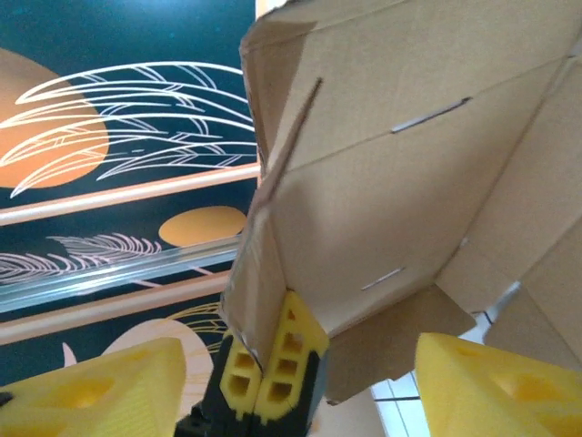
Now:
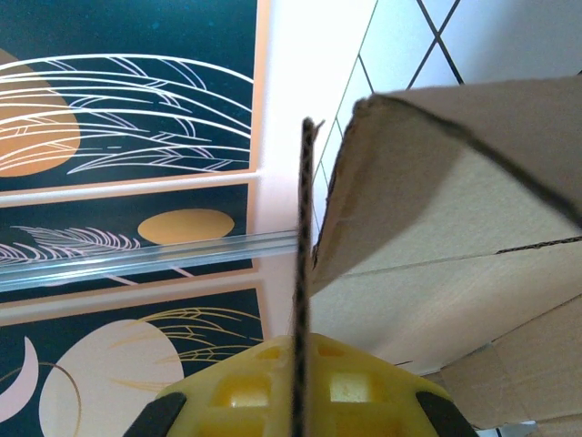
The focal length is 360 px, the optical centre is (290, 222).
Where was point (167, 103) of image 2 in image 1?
[183, 104]
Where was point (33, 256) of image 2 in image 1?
[64, 267]
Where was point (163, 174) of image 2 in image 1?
[180, 173]
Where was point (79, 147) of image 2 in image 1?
[107, 153]
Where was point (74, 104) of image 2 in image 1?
[103, 112]
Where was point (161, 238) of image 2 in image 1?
[180, 239]
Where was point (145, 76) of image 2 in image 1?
[163, 81]
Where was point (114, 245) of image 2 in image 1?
[137, 250]
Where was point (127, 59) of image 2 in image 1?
[149, 67]
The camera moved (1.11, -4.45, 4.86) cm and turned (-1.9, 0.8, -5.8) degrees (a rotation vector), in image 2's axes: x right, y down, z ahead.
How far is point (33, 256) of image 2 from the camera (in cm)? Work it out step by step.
In image 1: (64, 267)
Lens distortion: small
Corrected for the turn = (64, 267) rotated by (1.9, -0.8, 5.8) degrees = (55, 232)
Parallax in y = 232 - 256 = -24 px
Pixels from centre = 232 - 222 = 10 px
Depth = (focal length · move down - pixels from centre · move ahead) / parallax = (360 · (-4.45) - 10 · 4.86) / (-24) = (-1602 - 48.6) / (-24) = -1650.6 / (-24) = 68.8 cm
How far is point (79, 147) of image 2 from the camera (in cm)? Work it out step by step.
In image 1: (107, 153)
Lens distortion: small
Corrected for the turn = (107, 153) rotated by (1.9, -0.8, 5.8) degrees = (108, 121)
Parallax in x = 108 - 79 = 29 px
Pixels from centre = 108 - 290 = -182 px
Depth = (focal length · move right - pixels from centre · move ahead) / parallax = (360 · 1.11 - (-182) · 4.86) / 29 = (399.6 - (-884.52)) / 29 = 1284.12 / 29 = 44.3 cm
